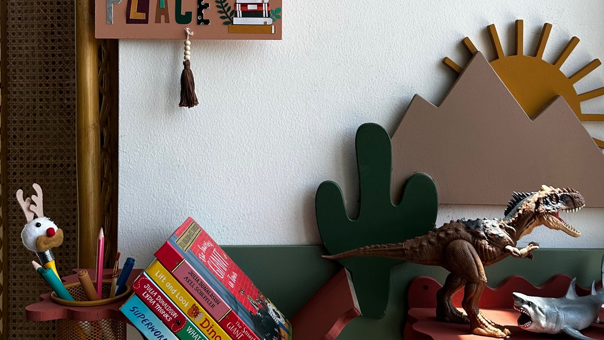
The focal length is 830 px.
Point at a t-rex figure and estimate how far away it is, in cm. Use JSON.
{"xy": [479, 249], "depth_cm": 105.0}
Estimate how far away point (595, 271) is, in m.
1.155
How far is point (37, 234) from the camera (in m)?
1.039
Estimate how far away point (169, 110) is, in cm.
114.3
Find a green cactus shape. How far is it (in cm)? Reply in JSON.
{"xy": [375, 218], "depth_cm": 113.0}
